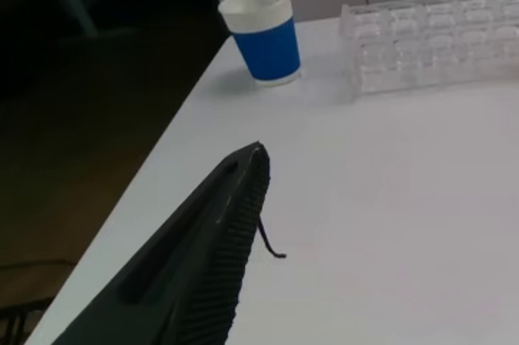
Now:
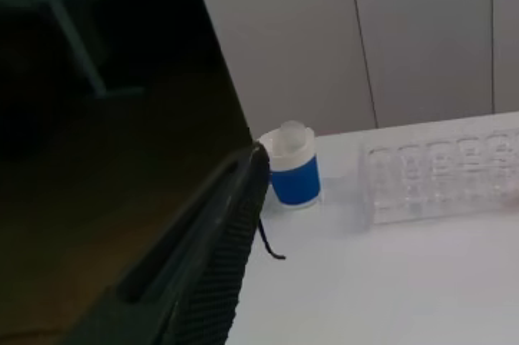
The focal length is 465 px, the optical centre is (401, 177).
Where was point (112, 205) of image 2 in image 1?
[103, 142]
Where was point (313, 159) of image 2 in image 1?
[289, 23]
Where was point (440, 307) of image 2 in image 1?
[436, 173]
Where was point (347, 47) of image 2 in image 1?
out of view
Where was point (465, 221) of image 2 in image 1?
[467, 90]
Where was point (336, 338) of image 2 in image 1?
[310, 206]
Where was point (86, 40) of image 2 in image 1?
out of view
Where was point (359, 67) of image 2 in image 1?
out of view
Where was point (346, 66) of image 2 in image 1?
out of view
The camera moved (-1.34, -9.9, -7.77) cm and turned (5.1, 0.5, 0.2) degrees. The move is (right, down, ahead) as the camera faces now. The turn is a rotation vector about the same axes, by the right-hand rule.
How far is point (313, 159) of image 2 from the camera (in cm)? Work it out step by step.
Same point in image 1: (289, 23)
Lens distortion: small
Without the rotation = (289, 23) rotated by (-5.1, -0.5, -0.2) degrees = (287, 68)
Disparity in y = 68 - 159 = -91 px
Pixels from centre = 68 - 177 = -109 px
Depth = (focal length * move down - pixels from centre * move ahead) / disparity = (465 * (-9.9) - (-109) * (-7.77)) / (-91) = (-4603.5 - 846.93) / (-91) = -5450.43 / (-91) = 59.9 cm
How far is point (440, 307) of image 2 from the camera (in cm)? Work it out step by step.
Same point in image 1: (436, 173)
Lens distortion: small
Without the rotation = (436, 173) rotated by (-5.1, -0.5, -0.2) degrees = (432, 214)
Disparity in y = 214 - 307 = -93 px
Pixels from centre = 214 - 177 = 37 px
Depth = (focal length * move down - pixels from centre * move ahead) / disparity = (465 * (-9.9) - 37 * (-7.77)) / (-93) = (-4603.5 - (-287.49)) / (-93) = -4316.01 / (-93) = 46.4 cm
